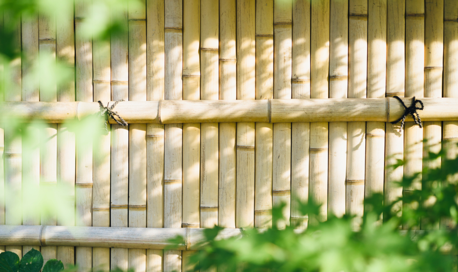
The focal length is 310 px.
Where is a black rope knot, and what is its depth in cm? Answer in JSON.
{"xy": [410, 112], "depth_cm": 96.0}
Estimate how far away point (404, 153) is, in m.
1.008
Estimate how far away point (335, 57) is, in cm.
99.8
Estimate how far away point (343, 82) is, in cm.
99.9
